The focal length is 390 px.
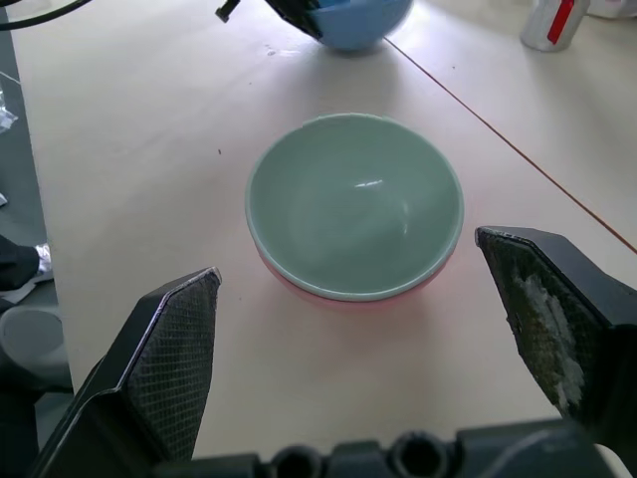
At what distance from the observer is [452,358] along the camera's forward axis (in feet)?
0.771

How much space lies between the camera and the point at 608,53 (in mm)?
407

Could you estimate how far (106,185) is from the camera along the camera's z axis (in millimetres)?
319

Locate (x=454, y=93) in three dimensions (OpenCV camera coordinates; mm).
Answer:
(135, -139, 374)

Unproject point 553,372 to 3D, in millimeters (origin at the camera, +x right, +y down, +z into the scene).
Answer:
(44, 25, 72)

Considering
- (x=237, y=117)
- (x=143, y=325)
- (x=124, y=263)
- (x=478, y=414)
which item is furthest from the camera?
(x=237, y=117)

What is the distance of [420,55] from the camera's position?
0.405 metres

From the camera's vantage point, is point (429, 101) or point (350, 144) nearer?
point (350, 144)

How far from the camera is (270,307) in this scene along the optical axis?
0.817 feet

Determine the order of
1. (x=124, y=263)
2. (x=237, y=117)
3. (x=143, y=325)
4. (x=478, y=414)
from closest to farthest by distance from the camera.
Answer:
(x=143, y=325) < (x=478, y=414) < (x=124, y=263) < (x=237, y=117)

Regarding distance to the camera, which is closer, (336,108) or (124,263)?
(124,263)

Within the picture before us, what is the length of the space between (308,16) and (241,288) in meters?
0.276

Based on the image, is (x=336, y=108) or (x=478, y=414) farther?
(x=336, y=108)

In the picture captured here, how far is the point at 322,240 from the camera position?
25.6cm

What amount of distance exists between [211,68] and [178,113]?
0.068m

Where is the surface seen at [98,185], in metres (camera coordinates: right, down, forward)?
(-0.176, -0.043, 0.319)

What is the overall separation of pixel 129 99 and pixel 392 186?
0.894 feet

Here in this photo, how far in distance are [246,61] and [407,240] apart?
27.1 centimetres

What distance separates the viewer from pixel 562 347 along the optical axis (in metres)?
0.069

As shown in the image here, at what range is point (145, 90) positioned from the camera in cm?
37.9

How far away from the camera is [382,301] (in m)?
0.193

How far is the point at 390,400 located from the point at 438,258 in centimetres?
8.7

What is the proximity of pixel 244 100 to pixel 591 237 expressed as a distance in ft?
1.023
